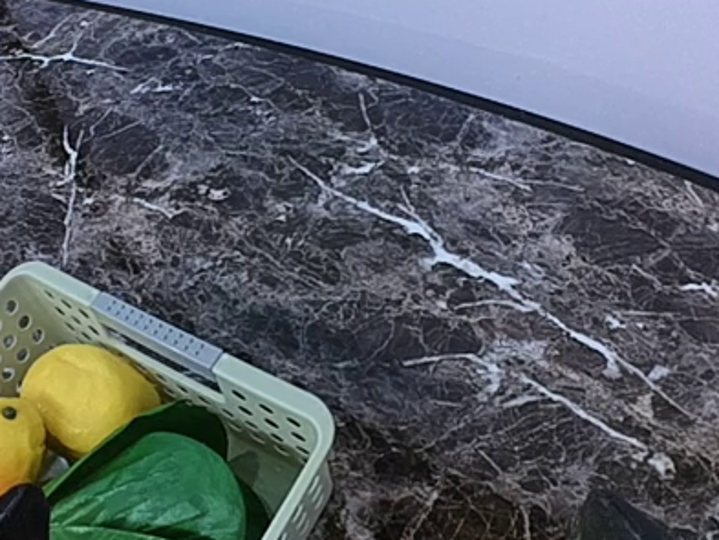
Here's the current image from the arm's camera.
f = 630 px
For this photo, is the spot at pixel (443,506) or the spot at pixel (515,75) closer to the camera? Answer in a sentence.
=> Of the spot at pixel (443,506) and the spot at pixel (515,75), the shallower in depth is the spot at pixel (443,506).
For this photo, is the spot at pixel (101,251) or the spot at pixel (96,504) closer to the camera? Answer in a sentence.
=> Of the spot at pixel (101,251) and the spot at pixel (96,504), the shallower in depth is the spot at pixel (96,504).
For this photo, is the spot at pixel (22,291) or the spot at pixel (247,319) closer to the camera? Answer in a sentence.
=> Of the spot at pixel (22,291) and the spot at pixel (247,319), the shallower in depth is the spot at pixel (22,291).
